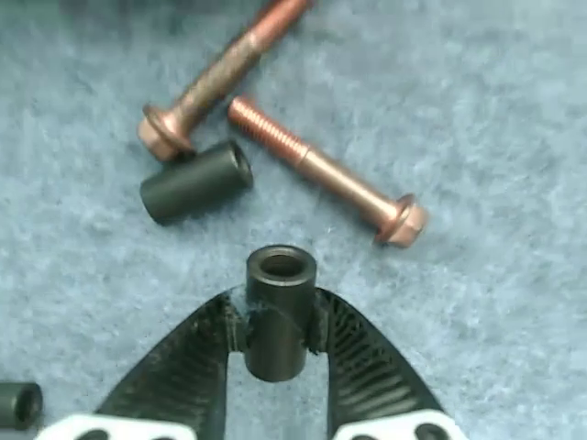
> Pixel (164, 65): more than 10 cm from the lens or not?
Yes
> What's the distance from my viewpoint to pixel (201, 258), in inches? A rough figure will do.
It's roughly 6 in from the lens.
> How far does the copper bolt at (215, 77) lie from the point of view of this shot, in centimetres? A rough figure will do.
It's roughly 13 cm from the lens.
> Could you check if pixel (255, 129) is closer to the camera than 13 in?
Yes
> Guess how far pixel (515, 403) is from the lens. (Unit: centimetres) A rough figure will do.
Depth: 16 cm.
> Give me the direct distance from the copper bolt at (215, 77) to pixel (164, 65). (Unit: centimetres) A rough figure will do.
It's about 2 cm.
